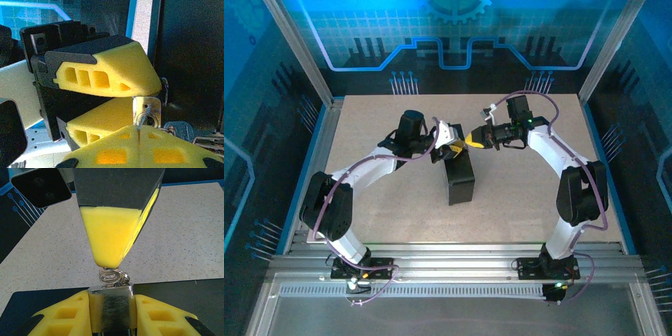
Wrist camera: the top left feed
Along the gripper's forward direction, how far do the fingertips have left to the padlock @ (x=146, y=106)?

1.8 cm more.

